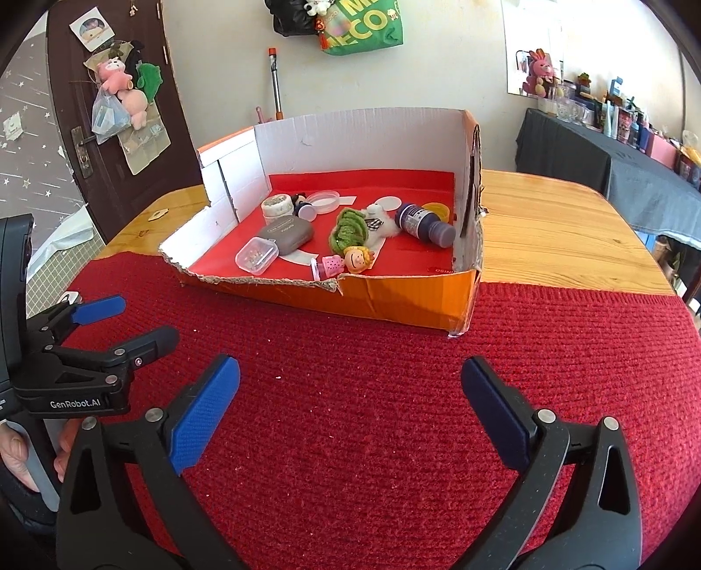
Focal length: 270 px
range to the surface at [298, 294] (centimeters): 17
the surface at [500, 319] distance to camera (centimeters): 17
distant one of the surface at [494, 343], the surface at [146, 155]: surface at [146, 155]
